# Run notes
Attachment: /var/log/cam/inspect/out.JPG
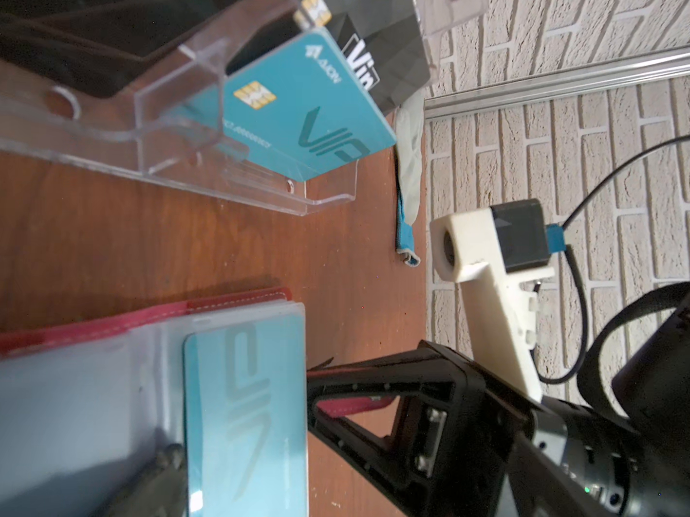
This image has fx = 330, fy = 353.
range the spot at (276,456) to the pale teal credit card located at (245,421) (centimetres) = 2.5
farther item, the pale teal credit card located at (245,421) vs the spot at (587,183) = spot at (587,183)
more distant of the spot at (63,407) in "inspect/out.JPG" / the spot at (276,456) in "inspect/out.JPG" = spot at (276,456) in "inspect/out.JPG"
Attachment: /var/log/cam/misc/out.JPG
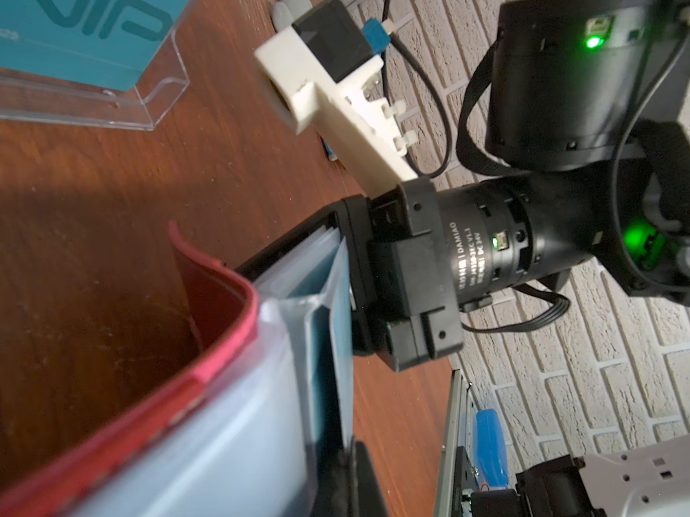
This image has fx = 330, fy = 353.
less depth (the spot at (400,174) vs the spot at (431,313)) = spot at (431,313)
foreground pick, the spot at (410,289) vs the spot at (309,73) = spot at (410,289)
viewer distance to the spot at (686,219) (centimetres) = 13.2
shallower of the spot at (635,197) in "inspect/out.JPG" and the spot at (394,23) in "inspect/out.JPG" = spot at (394,23) in "inspect/out.JPG"
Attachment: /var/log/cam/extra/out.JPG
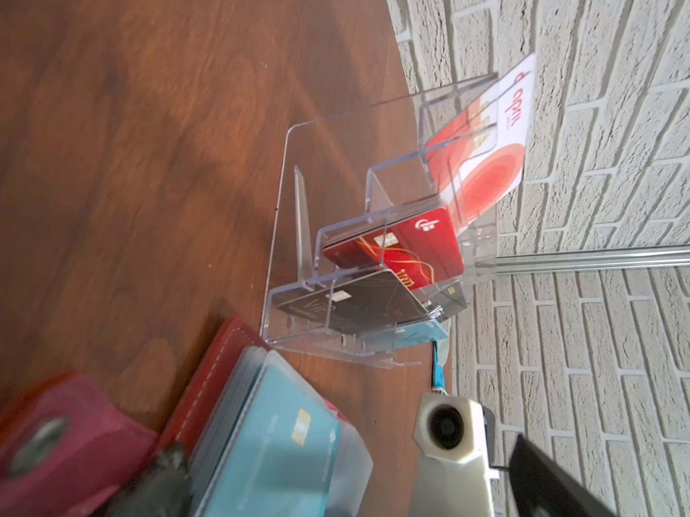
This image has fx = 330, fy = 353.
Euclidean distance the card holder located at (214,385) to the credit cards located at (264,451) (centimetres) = 2.8
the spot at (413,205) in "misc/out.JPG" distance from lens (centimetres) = 11.7
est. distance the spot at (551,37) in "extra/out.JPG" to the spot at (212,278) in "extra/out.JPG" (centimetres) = 49.1
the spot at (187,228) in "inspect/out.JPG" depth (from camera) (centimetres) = 10.9
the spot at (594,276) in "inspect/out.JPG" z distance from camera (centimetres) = 58.6
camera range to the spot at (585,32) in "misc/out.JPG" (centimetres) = 11.7
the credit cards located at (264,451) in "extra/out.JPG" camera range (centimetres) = 11.4
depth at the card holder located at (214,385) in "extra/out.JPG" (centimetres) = 11.5
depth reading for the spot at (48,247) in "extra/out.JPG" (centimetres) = 7.8
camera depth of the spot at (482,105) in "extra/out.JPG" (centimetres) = 14.0
